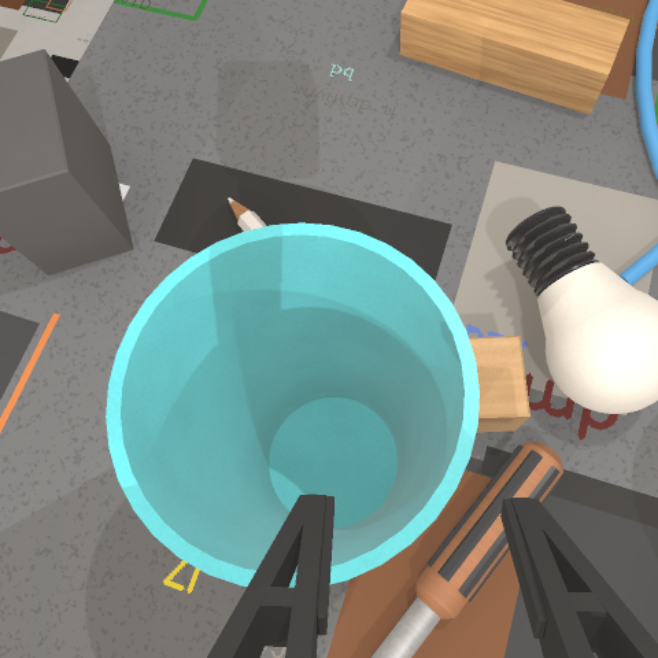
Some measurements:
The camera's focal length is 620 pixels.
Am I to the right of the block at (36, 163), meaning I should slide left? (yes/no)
yes
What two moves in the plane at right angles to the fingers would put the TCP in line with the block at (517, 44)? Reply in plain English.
For the TCP to aim directly at the block at (517, 44), the required in-plane correction is 0.055 m right and 0.064 m up.
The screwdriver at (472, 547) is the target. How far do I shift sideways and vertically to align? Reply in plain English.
For the TCP to aim directly at the screwdriver at (472, 547), the required in-plane correction is 0.027 m right and 0.082 m down.
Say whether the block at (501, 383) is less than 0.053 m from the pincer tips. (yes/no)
no
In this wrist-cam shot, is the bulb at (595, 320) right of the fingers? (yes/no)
yes
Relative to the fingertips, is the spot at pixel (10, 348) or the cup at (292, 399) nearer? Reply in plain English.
Measured against the spot at pixel (10, 348) and the cup at (292, 399), the gripper tips sit closer to the cup at (292, 399).
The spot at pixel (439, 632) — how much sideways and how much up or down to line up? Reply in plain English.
The horizontal and vertical correction to target the spot at pixel (439, 632) is 0.017 m right and 0.114 m down.
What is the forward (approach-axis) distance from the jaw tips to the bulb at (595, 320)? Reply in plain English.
Measured along the approach axis, the fingertips are short of the bulb at (595, 320) by 0.104 m.
